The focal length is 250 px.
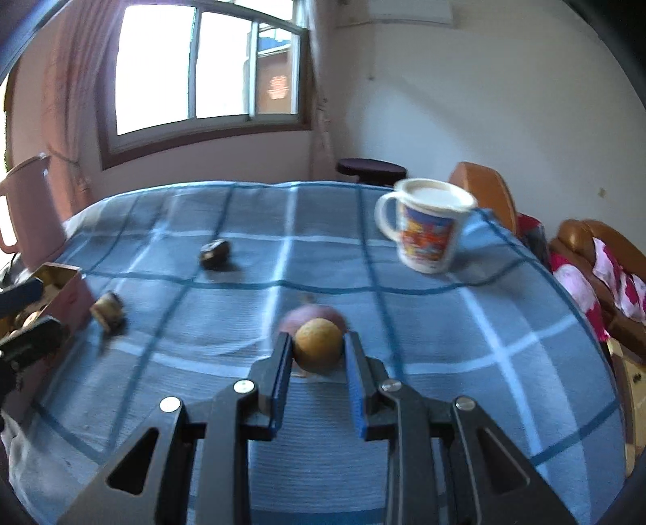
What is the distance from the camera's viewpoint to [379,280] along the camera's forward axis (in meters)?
0.269

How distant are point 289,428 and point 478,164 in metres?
2.431

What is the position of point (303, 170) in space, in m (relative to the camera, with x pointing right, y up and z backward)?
(-0.116, 1.026, -2.232)

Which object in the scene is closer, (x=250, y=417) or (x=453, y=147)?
(x=250, y=417)

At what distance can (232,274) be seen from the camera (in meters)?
0.269

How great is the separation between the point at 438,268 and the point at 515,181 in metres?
2.253

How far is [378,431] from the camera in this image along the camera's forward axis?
0.065m

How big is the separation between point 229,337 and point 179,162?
139.6 centimetres

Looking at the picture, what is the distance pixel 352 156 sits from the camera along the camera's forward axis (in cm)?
235.0

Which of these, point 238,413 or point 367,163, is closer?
point 238,413

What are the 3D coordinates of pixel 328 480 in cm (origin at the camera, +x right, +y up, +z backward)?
(0.8, -11.8, -10.7)

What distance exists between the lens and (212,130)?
4.131 feet

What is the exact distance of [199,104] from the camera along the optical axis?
1.171 metres

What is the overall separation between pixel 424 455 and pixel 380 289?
0.214 meters

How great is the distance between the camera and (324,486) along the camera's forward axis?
103 mm

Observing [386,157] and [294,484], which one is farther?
[386,157]

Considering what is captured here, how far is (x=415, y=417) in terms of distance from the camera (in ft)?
0.202
